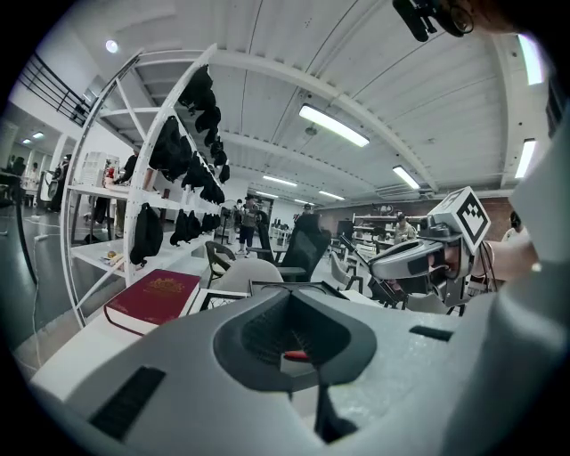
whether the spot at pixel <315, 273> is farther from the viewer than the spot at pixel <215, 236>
no

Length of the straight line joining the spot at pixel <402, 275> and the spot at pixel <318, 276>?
Straight line: 2.90 m.

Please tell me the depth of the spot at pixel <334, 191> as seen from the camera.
It's about 4.70 m away.

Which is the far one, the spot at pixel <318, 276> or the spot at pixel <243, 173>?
The spot at pixel <243, 173> is the farther one.

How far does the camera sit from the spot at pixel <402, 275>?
Its depth is about 0.14 m.

